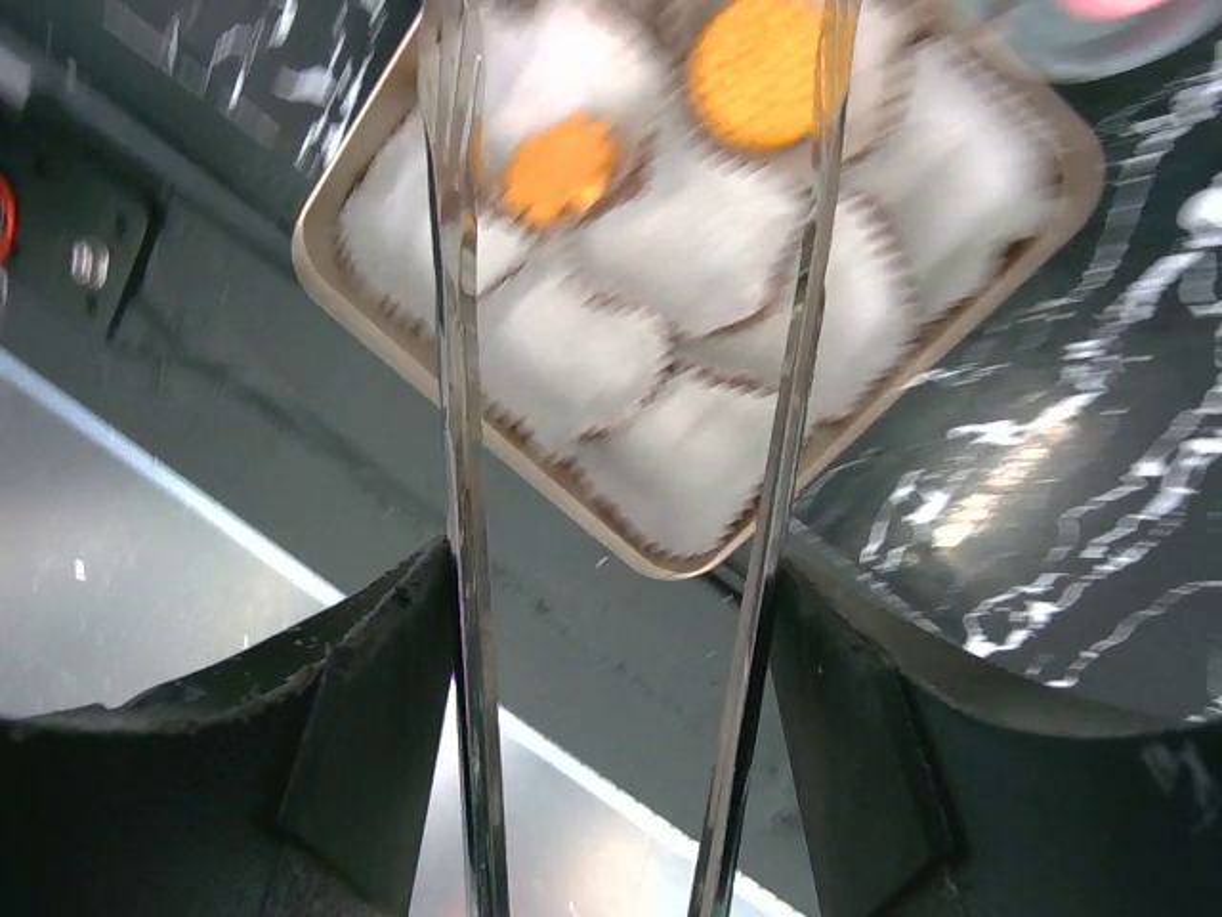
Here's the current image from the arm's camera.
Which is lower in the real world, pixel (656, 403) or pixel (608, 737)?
Pixel (608, 737)

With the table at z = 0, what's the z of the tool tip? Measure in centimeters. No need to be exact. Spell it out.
Sixteen centimetres

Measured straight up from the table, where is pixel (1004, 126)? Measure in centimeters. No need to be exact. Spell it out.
Three centimetres

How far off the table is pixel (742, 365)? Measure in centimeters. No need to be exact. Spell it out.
Two centimetres

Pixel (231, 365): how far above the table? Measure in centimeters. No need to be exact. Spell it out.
Zero centimetres

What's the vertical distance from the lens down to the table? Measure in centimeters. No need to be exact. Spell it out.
Twenty-nine centimetres

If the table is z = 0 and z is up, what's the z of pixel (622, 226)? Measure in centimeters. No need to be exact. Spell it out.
Two centimetres

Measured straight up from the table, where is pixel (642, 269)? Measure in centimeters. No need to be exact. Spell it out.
Two centimetres

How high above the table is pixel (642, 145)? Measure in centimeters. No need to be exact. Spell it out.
Two centimetres

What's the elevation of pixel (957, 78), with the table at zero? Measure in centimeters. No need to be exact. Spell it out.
Three centimetres

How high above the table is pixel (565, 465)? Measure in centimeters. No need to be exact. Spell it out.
Three centimetres

